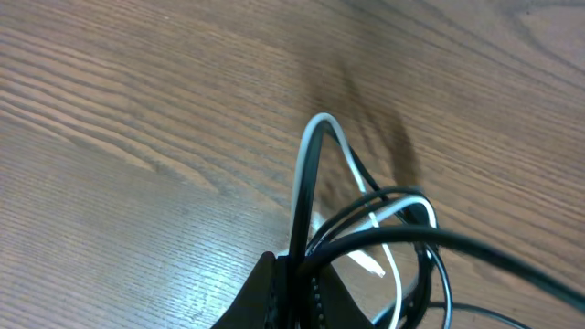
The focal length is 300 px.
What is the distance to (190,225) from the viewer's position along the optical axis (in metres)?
0.265

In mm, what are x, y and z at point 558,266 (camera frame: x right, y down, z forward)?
(244, 94, 272)

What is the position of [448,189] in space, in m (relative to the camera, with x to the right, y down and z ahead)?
(0.141, 0.023, 0.271)

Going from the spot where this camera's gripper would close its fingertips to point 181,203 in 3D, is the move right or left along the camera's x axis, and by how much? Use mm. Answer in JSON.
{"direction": "left", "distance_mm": 100}

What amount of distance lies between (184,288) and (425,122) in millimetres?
265

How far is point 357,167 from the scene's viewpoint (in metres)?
0.270

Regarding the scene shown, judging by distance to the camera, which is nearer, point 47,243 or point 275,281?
point 275,281

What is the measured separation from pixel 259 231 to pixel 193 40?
18.4cm

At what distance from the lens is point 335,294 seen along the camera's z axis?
66 millimetres

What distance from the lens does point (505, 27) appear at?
27.8 centimetres

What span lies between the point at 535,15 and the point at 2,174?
20.14 inches

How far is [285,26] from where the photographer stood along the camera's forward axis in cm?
27.3

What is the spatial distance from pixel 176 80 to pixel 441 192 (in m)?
0.261

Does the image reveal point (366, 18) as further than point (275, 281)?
Yes

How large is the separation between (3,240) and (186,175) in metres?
0.171

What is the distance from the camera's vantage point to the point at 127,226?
0.263 metres

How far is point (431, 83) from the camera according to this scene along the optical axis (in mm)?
274

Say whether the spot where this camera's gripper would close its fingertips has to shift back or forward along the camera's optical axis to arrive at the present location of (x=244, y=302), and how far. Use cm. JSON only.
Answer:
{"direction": "back", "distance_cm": 3.2}

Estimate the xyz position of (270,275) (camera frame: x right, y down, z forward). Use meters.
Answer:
(-0.006, 0.028, 0.076)

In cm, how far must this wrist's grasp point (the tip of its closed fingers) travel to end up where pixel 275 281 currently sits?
1.8

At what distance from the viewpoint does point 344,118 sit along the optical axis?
0.890ft

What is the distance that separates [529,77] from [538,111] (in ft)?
0.108

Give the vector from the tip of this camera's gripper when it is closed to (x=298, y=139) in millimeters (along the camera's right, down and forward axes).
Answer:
(4, -57, 174)

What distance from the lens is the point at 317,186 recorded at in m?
0.269

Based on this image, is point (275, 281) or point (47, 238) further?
point (47, 238)
